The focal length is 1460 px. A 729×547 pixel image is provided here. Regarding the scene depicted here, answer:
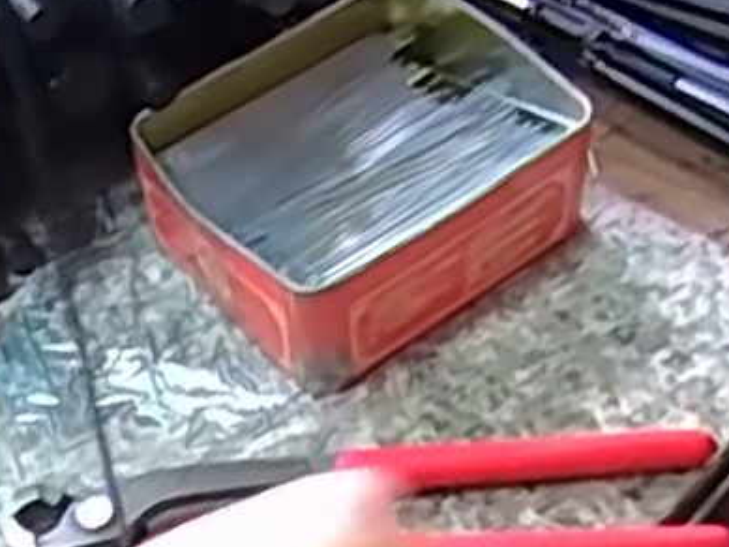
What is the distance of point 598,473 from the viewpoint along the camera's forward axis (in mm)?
422

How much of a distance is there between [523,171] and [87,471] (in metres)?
0.162

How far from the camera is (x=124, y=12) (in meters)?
0.404

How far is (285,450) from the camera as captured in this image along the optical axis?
428 millimetres

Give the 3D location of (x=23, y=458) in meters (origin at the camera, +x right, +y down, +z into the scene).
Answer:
(-0.102, 0.055, 0.434)

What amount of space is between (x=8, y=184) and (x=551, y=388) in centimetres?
19.5

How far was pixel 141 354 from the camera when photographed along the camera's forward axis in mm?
458

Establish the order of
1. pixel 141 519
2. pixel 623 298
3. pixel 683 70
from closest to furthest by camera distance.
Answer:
pixel 141 519
pixel 623 298
pixel 683 70

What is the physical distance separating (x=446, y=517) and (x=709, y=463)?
7.7cm

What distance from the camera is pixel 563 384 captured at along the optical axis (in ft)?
1.459

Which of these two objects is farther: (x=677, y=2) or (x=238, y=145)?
(x=677, y=2)

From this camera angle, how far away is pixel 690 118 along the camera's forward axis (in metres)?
0.524

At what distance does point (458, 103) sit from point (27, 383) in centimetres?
17.0

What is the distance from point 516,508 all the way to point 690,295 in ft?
0.320

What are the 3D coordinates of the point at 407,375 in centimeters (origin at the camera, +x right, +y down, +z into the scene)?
(1.3, 3.1, 44.9)

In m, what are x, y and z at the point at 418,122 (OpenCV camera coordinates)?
(0.018, -0.050, 0.494)

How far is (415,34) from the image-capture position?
0.512 m

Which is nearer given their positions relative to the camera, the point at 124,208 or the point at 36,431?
the point at 36,431

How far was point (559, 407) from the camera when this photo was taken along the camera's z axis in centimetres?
43.9

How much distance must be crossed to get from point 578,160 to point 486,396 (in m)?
0.079

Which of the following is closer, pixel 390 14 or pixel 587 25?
pixel 390 14

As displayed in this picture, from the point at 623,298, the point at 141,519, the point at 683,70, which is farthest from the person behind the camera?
the point at 683,70

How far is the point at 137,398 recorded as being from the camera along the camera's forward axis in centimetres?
44.6
